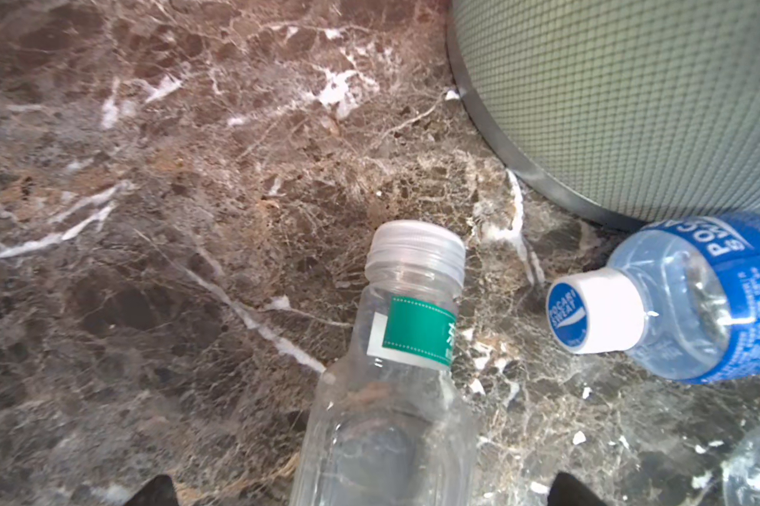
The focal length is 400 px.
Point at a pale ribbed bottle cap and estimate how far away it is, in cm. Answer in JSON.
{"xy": [411, 242], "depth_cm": 15.6}
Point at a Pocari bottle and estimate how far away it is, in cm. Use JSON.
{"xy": [737, 294], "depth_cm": 13.9}
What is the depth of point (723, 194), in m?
0.171
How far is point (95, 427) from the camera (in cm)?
17.1
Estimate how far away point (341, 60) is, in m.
0.222
